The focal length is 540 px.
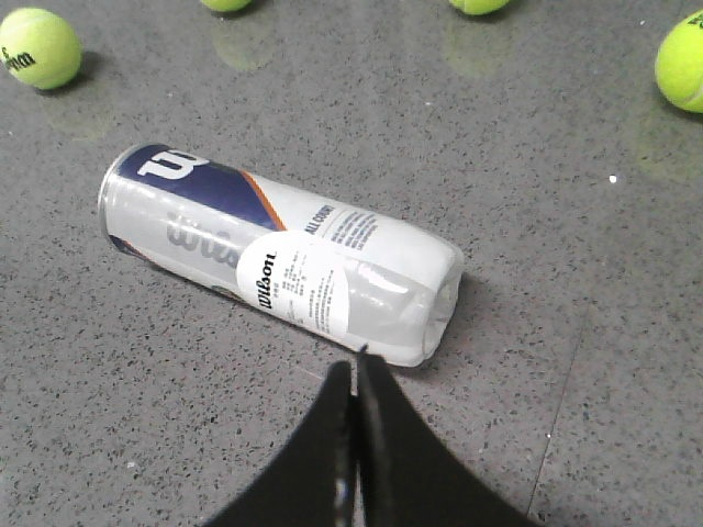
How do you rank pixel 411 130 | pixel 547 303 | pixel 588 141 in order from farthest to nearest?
pixel 411 130
pixel 588 141
pixel 547 303

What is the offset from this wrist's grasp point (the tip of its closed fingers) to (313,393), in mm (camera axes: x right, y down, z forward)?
(-23, 43, 166)

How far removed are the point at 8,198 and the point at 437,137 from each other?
333 millimetres

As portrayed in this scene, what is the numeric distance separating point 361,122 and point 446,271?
209mm

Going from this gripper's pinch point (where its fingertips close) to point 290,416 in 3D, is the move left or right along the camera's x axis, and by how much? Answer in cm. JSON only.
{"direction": "left", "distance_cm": 3.4}

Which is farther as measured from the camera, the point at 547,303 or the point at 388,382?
the point at 547,303

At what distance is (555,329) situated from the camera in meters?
0.288

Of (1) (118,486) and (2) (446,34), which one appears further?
(2) (446,34)

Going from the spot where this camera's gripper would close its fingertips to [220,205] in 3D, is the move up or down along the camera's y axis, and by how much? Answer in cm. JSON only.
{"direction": "up", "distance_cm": 5.6}

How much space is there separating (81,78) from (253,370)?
378 millimetres

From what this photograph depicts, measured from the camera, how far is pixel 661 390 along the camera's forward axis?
0.261m

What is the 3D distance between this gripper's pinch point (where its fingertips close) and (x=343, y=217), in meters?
0.155

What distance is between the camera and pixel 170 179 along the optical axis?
0.960 feet

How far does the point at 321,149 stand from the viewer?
15.99 inches

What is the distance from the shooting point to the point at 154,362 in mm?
308

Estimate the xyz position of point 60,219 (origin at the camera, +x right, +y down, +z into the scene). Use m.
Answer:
(-0.216, -0.024, 0.397)

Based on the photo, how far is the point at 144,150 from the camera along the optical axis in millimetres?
312

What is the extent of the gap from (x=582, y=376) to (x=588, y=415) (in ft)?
0.066

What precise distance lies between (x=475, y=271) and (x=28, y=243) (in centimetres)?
31.2

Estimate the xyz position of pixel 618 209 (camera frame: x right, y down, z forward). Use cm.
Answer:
(16.1, -2.6, 33.2)

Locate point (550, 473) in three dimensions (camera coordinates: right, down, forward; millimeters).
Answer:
(88, 100, 245)

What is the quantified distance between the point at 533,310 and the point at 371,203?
0.419 feet

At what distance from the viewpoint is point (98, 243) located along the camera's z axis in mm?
376

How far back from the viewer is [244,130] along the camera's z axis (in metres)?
0.434

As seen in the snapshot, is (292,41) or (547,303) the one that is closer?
(547,303)

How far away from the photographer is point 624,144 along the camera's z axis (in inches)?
14.32

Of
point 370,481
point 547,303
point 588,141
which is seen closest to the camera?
point 370,481
